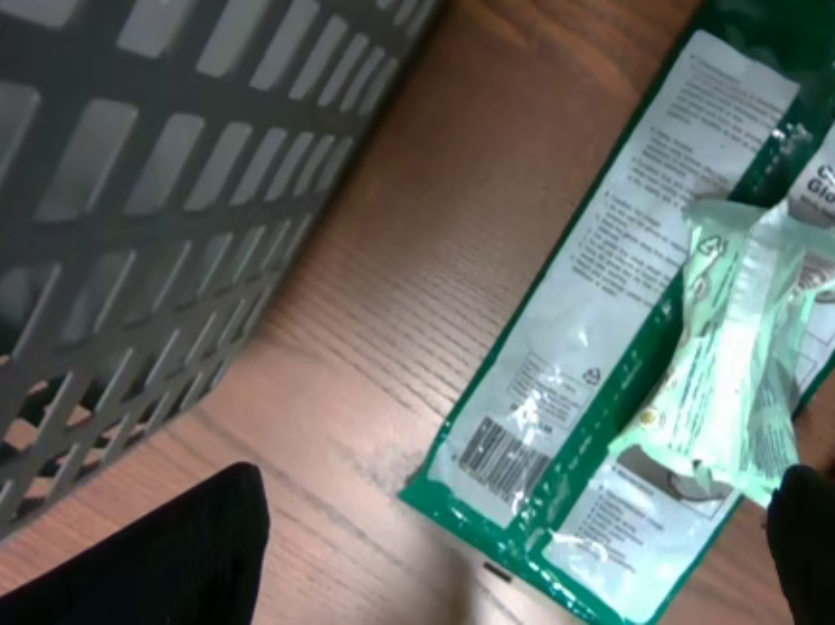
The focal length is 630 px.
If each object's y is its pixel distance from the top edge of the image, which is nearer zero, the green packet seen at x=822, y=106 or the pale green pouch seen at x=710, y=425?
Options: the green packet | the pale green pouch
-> the green packet
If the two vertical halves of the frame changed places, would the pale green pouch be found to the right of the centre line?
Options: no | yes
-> no
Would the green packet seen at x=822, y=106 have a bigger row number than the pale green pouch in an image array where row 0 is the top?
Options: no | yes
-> no
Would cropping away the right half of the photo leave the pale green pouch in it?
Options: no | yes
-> no
